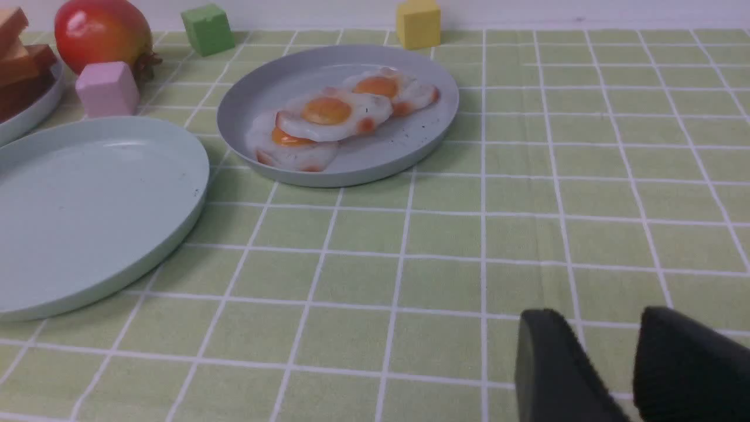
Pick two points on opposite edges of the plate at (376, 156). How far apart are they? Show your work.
Actual size ~ 18.1 cm
Edge pixels: (217, 116), (454, 116)
Size in the image = 454 - 217 = 237 px
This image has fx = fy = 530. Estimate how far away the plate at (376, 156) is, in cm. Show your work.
Distance = focal length * actual size / size in the image = 530 * 18.1 / 237 = 40.5 cm
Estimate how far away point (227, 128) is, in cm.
40.4
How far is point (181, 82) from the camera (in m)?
0.488
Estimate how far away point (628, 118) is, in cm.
40.6
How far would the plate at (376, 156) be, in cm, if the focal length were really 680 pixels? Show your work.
Distance = focal length * actual size / size in the image = 680 * 18.1 / 237 = 51.9 cm
